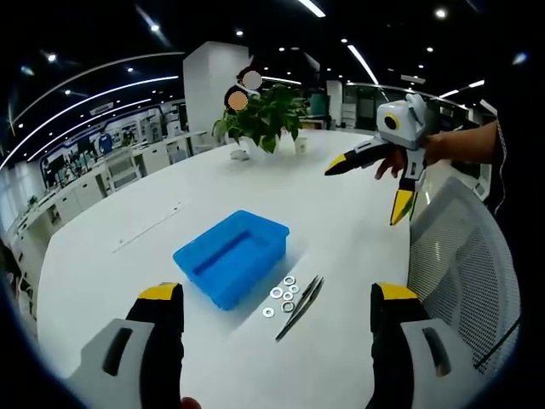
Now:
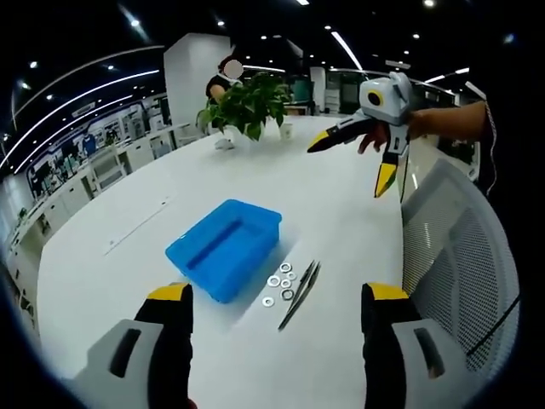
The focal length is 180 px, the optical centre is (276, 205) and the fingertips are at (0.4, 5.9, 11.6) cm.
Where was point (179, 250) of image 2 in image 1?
[187, 256]
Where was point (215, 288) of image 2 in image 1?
[218, 295]
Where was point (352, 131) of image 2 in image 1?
[369, 156]
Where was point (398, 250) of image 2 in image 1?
[404, 270]
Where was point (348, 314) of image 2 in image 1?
[352, 326]
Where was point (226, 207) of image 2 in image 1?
[236, 217]
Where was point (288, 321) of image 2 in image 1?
[286, 332]
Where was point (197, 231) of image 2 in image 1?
[207, 238]
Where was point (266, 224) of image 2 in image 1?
[273, 237]
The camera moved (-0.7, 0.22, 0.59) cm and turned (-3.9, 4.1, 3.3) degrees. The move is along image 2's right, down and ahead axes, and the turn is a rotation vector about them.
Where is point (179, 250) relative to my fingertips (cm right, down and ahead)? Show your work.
In image 1: (187, 256)
Lens distortion: too large to triangulate
Estimated depth ≈ 25.4 cm
Right of the camera ≈ -15.7 cm
Down from the camera ≈ 7.3 cm
Offset = (right, down, depth) − fingertips = (-15.7, 7.3, 25.4) − (0.4, 5.9, 11.6) = (-16.1, 1.4, 13.8) cm
Between the fingers? no
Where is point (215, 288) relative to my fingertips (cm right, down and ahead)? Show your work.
In image 1: (218, 295)
Lens distortion: too large to triangulate
Estimated depth ≈ 19.0 cm
Right of the camera ≈ -7.3 cm
Down from the camera ≈ 9.9 cm
Offset = (right, down, depth) − fingertips = (-7.3, 9.9, 19.0) − (0.4, 5.9, 11.6) = (-7.7, 4.0, 7.4) cm
Between the fingers? no
